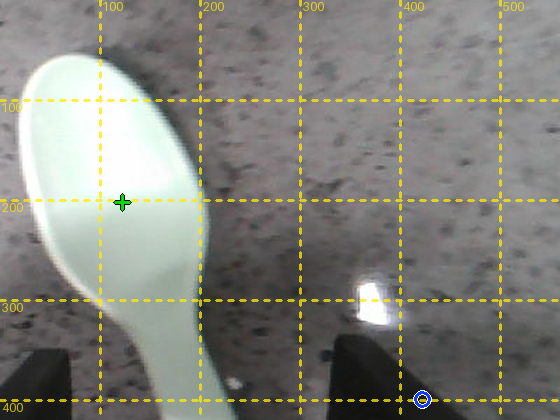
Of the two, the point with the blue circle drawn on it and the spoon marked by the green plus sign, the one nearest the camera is the point with the blue circle drawn on it.
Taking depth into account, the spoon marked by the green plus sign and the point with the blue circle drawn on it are 6.6 centimeters apart.
